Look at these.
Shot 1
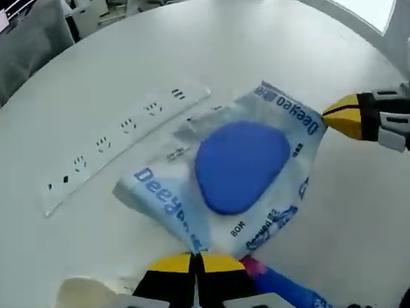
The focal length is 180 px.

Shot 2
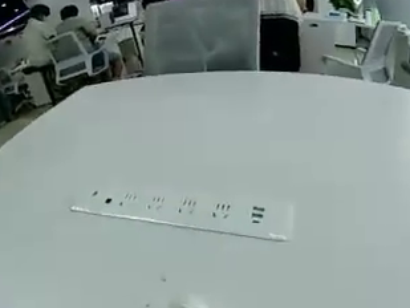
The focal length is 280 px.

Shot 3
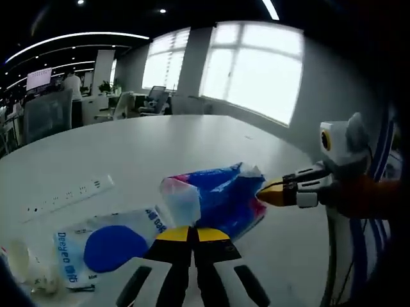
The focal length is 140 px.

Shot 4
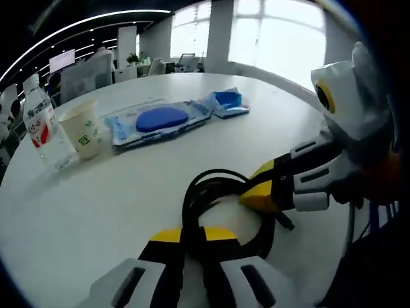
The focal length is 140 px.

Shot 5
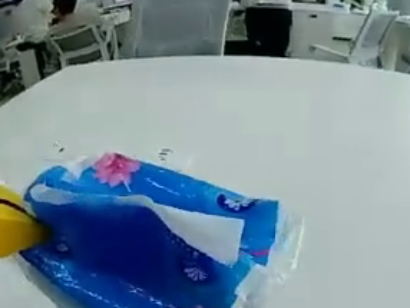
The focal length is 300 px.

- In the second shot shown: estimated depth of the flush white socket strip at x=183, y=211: 0.335 m.
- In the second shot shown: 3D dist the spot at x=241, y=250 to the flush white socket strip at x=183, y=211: 0.091 m.
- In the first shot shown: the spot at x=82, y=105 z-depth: 0.268 m.
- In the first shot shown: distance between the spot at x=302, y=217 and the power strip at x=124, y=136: 0.237 m.
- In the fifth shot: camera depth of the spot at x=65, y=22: 2.373 m.
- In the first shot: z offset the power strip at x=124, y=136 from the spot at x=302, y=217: 0.065 m.
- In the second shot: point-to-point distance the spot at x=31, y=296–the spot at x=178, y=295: 0.172 m.
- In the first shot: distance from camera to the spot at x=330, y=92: 0.238 m.
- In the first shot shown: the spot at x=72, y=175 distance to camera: 0.205 m.
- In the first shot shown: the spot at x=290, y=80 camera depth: 0.252 m.
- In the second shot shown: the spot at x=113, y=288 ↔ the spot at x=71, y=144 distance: 0.407 m.
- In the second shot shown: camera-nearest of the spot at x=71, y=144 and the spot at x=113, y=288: The spot at x=113, y=288.
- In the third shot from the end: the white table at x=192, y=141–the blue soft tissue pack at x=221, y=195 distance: 0.443 m.
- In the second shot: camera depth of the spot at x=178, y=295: 0.236 m.
